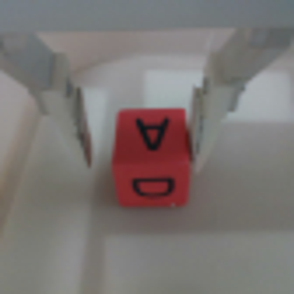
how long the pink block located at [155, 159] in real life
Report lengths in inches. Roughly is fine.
2 inches
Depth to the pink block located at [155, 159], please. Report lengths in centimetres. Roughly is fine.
17 centimetres
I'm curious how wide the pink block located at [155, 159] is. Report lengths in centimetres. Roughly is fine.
3 centimetres
